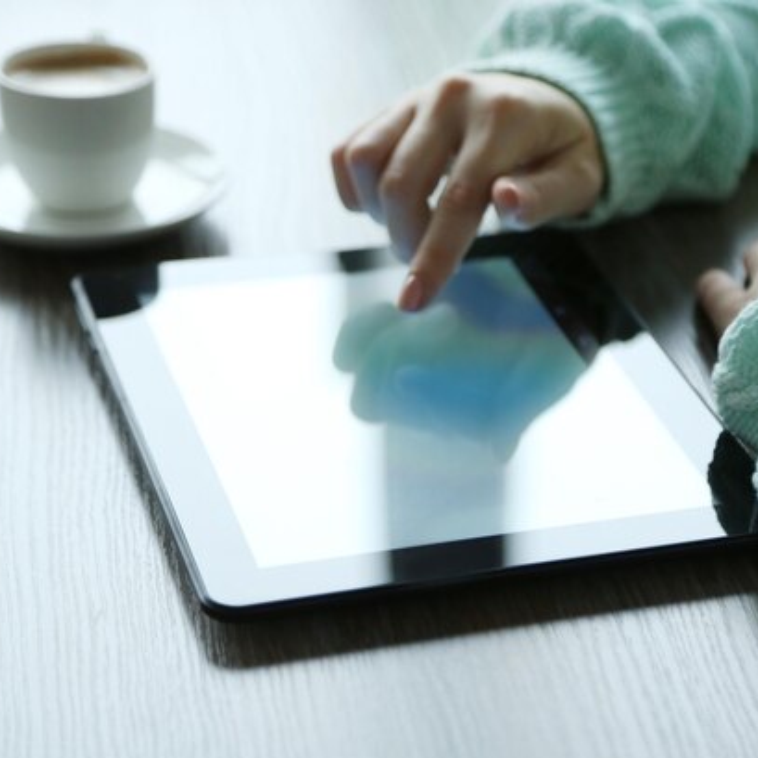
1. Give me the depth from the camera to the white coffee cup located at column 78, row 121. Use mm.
about 1003 millimetres
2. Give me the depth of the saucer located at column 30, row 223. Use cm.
about 101.3 centimetres
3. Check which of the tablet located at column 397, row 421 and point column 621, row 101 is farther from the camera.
point column 621, row 101
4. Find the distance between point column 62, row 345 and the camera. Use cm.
about 94.6 centimetres
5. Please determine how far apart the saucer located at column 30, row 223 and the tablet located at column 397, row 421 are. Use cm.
about 20.7 centimetres
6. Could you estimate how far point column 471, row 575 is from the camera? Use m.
about 0.815 metres
